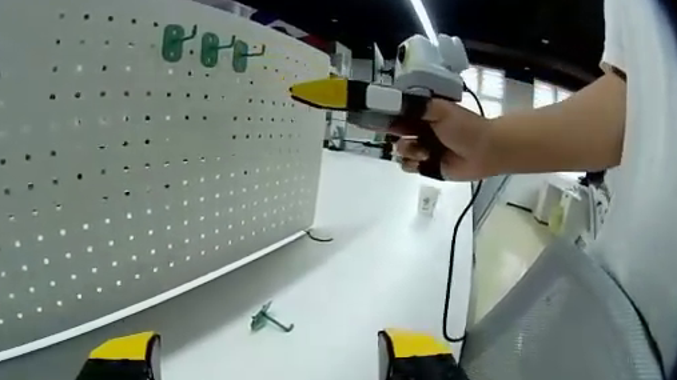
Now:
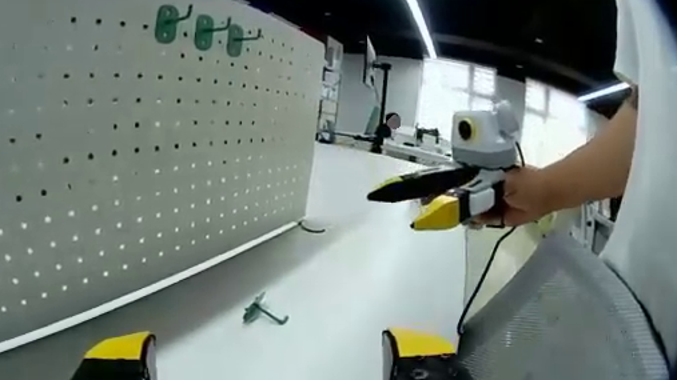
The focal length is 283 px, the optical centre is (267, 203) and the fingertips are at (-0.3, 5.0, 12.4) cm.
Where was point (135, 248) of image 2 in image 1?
[147, 259]
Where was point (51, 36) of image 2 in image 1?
[60, 57]
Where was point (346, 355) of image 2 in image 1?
[350, 362]
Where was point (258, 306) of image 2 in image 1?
[265, 314]
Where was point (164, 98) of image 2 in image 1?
[173, 114]
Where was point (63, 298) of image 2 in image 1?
[77, 305]
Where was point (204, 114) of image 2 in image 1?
[212, 128]
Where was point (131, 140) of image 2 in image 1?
[142, 156]
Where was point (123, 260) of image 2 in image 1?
[135, 270]
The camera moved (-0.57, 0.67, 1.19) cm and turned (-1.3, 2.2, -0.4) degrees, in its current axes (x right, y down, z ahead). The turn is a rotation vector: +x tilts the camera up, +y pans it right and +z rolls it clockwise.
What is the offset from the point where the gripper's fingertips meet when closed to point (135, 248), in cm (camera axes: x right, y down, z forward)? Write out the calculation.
Match in image 1: (147, 259)
Lens distortion: small
Corrected for the turn = (147, 259) rotated by (1.3, -2.2, 0.4) degrees = (134, 252)
Parallax in y = 252 - 248 = 4 px, too small to triangulate
Depth by eye: about 29.5 cm
Right of the camera: about -15.0 cm
Down from the camera: about 5.1 cm
From the fingertips = (right, down, depth) - fingertips = (-15.0, 5.1, 29.5) - (-0.3, 5.0, 12.4) = (-14.7, 0.1, 17.1) cm
Between the fingers? no
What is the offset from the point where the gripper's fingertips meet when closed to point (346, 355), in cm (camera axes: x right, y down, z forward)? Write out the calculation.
Match in image 1: (350, 362)
Lens distortion: too large to triangulate
Depth by eye: about 25.9 cm
Right of the camera: about 8.4 cm
Down from the camera: about 16.0 cm
From the fingertips = (right, down, depth) - fingertips = (8.4, 16.0, 25.9) - (-0.3, 5.0, 12.4) = (8.7, 11.0, 13.5) cm
Between the fingers? no
